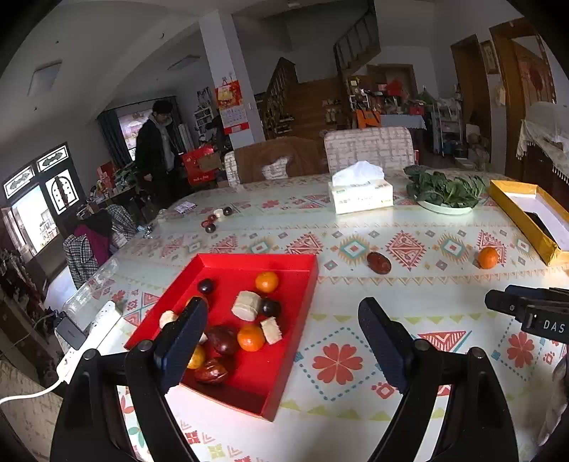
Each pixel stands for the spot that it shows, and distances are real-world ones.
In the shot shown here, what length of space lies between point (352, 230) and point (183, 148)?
22.710 feet

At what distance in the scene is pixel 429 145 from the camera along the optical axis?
3.065 m

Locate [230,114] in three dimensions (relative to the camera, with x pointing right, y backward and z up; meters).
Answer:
(-0.672, -2.380, 1.578)

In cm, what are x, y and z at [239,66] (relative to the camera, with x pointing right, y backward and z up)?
(-56.0, -209.7, 220.1)

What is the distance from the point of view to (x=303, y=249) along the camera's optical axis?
1.325 ft

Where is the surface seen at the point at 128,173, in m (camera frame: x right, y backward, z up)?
(-2.640, -2.929, 1.129)

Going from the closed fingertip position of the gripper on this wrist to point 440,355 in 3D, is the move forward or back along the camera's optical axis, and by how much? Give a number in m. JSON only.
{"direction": "back", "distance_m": 0.073}

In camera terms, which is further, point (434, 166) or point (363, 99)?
point (434, 166)

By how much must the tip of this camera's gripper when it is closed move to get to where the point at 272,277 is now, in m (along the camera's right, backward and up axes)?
(-0.015, -0.186, -0.021)

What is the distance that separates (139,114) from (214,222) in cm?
664.8

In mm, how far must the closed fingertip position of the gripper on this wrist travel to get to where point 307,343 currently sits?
145

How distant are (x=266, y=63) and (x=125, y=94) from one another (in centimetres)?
391.5

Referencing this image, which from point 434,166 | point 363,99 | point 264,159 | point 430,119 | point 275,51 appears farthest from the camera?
point 275,51

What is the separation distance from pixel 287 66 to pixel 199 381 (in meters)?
5.278

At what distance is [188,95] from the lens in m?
5.263

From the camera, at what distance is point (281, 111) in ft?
11.955

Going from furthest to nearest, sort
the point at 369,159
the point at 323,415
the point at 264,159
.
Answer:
1. the point at 264,159
2. the point at 369,159
3. the point at 323,415

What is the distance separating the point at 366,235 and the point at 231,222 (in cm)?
35.7

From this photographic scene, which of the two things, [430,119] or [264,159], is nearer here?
[264,159]

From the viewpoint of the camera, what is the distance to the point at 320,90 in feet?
11.268

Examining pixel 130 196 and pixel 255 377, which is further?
pixel 130 196

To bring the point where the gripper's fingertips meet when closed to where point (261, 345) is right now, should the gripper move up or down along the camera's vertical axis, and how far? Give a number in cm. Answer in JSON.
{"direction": "down", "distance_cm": 9.0}

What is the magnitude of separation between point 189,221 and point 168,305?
0.402m

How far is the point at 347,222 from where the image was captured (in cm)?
44.5

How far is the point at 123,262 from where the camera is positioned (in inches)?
21.86

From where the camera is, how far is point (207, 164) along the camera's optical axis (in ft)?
8.727

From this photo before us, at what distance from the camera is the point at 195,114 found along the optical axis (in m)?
5.621
